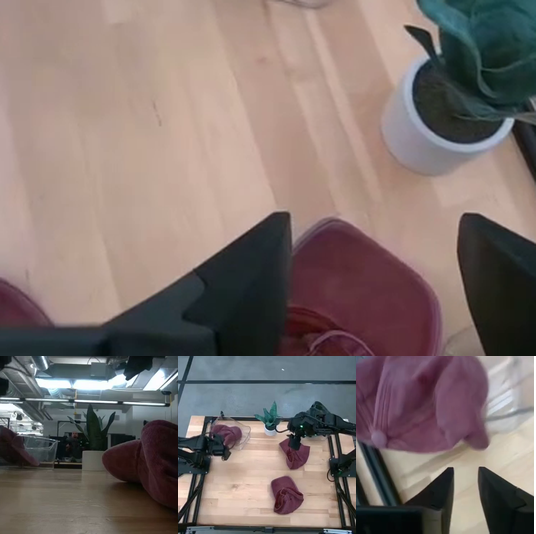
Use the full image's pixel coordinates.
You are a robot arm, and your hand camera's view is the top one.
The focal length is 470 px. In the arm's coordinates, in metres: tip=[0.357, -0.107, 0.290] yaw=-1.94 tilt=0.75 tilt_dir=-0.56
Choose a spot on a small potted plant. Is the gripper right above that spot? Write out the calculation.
Small potted plant: pixel (446, 124)
Spot straight below the gripper: (281, 316)
Error right in the image ≈ 0.118 m
Error up in the image ≈ 0.142 m
Image right, in the arm's axes = (cos(yaw), sin(yaw)) = (cos(-1.94), sin(-1.94)) = (-0.361, -0.933)
Image up, in the arm's axes = (-sin(yaw), cos(yaw)) = (0.933, -0.361)
Move = error right × image right + error up × image up = 0.118 × (-0.361, -0.933) + 0.142 × (0.933, -0.361) = (0.090, -0.161) m
Goal = tip + move = (0.357, -0.107) + (0.090, -0.161) = (0.447, -0.268) m
Length of the move = √(0.090² + (-0.161)²) = 0.184 m
Lined up (within 0.02 m)? 0.184 ≥ 0.02, so no
